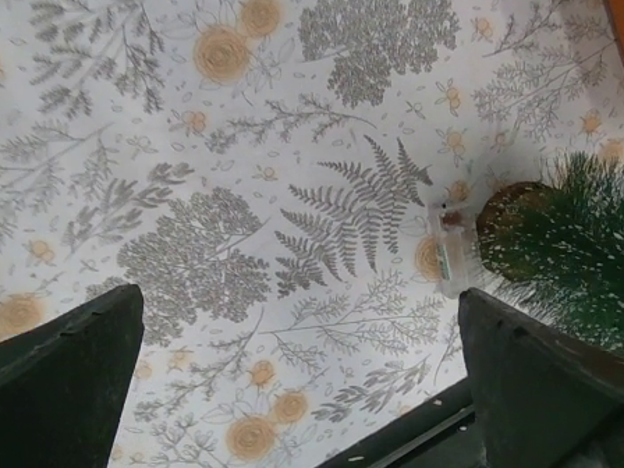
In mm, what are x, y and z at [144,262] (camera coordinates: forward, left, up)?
(404, 125, -21)

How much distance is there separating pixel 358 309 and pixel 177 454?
186 millimetres

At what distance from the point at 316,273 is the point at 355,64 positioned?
16.7cm

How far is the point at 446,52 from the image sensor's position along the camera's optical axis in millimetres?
436

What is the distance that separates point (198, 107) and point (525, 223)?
244mm

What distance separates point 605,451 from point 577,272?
9.43 inches

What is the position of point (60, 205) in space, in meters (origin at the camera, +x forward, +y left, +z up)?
(0.384, 0.180, 0.020)

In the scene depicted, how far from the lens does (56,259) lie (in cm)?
38.9

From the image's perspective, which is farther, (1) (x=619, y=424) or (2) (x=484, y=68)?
(2) (x=484, y=68)

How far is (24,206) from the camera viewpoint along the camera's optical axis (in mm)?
378

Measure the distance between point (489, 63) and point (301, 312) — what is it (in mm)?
256

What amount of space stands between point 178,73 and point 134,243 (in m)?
0.13

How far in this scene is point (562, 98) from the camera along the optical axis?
46.7cm

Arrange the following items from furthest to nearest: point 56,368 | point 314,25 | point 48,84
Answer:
point 314,25 > point 48,84 > point 56,368

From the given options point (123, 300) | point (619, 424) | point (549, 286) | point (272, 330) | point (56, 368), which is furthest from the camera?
point (272, 330)

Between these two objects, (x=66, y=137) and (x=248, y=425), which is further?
(x=248, y=425)

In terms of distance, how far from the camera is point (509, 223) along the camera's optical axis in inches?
15.75

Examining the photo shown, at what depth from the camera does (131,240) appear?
1.311ft

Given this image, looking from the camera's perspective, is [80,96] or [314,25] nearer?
[80,96]

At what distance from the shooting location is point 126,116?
0.39m

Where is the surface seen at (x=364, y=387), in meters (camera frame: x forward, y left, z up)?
(0.464, -0.044, -0.131)

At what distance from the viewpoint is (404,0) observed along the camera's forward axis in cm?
42.1

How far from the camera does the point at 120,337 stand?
0.424 feet
